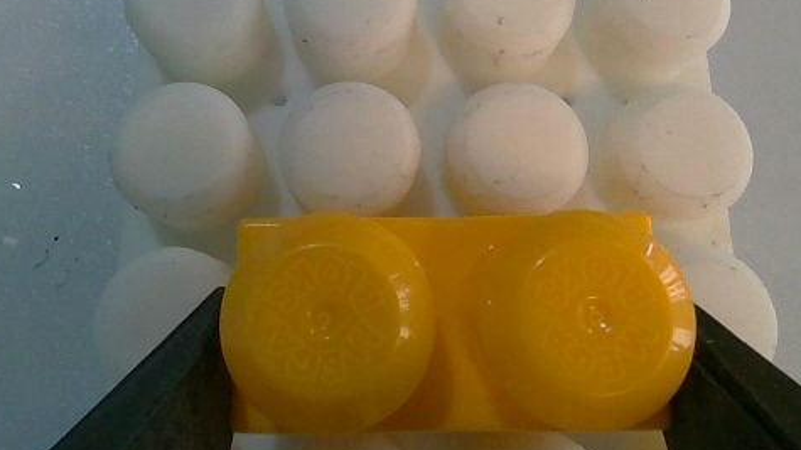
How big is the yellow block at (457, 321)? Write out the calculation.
True size ≈ 5.6 cm
Opposite edges: (221, 325), (693, 319)
Size in pixels = √((693 - 221)² + (325 - 319)²) = 472 px
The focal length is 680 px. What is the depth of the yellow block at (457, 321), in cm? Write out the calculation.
Depth = focal length × true size / size in pixels = 680 × 5.6 / 472 = 8.1 cm
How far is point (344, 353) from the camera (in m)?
0.08
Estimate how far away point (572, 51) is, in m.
0.14
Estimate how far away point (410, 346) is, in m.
0.08
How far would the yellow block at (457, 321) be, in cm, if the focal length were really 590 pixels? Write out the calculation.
Depth = focal length × true size / size in pixels = 590 × 5.6 / 472 = 7.0 cm
